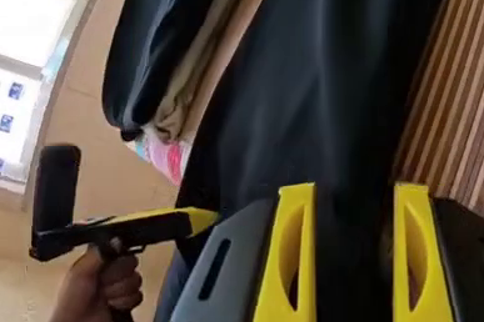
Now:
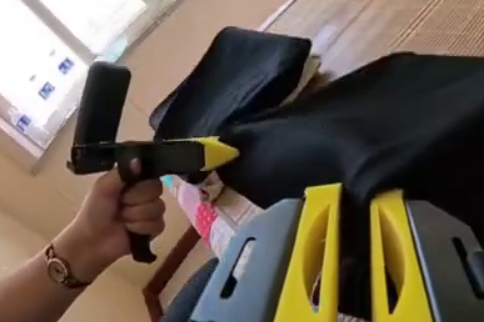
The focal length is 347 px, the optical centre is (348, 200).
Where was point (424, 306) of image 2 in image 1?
moved
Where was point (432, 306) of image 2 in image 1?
moved
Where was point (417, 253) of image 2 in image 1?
moved
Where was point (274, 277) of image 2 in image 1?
moved
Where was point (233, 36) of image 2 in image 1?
out of view
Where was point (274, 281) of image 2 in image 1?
moved
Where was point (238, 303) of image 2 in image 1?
moved
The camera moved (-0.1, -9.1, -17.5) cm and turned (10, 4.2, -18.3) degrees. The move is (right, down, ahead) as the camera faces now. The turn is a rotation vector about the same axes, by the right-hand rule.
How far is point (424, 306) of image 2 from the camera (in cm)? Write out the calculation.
In image 1: it moved, so can't triangulate
Estimated depth ≈ 7.7 cm
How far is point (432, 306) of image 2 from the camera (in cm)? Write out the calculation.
In image 1: it moved, so can't triangulate
Estimated depth ≈ 7.7 cm
